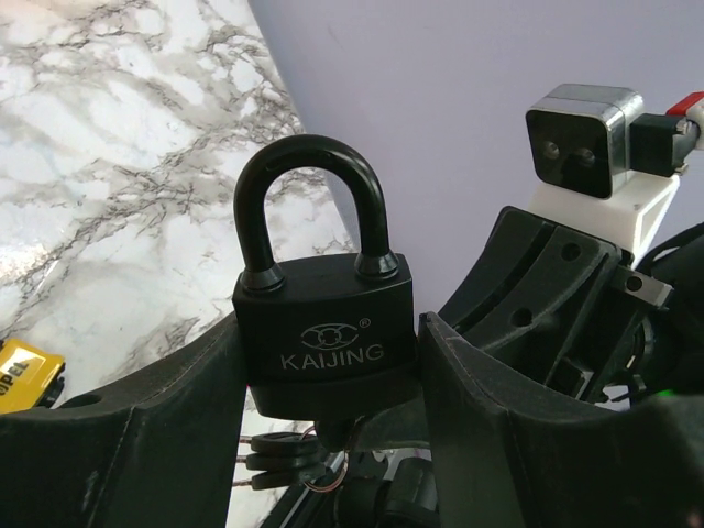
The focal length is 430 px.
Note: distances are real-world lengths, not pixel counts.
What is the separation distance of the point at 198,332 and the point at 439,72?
0.432 metres

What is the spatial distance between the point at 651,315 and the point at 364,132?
487 millimetres

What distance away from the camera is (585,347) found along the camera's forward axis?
18.2 centimetres

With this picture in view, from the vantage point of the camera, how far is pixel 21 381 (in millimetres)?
269

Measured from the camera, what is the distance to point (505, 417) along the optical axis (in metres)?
0.066

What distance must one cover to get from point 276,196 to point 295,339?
439 mm

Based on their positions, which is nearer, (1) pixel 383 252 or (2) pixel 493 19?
(1) pixel 383 252

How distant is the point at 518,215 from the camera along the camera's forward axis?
19.3 centimetres

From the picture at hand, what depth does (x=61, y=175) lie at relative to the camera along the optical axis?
340 millimetres

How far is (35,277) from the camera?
311 mm

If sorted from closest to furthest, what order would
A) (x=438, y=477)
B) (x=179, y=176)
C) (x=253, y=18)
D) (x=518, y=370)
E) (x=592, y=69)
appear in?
(x=438, y=477) < (x=518, y=370) < (x=179, y=176) < (x=592, y=69) < (x=253, y=18)

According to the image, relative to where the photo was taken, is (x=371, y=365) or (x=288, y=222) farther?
(x=288, y=222)

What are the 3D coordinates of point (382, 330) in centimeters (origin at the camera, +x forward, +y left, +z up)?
(12.7, -0.8, -1.8)

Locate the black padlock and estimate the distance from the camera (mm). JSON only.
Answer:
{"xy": [327, 319], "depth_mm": 122}

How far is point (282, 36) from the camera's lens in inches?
24.38

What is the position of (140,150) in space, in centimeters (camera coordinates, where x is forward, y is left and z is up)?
(40.2, 20.2, 11.2)

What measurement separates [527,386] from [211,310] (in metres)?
0.388

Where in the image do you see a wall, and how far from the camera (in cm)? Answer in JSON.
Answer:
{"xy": [440, 88], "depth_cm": 56.1}

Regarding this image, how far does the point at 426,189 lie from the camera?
0.624 meters
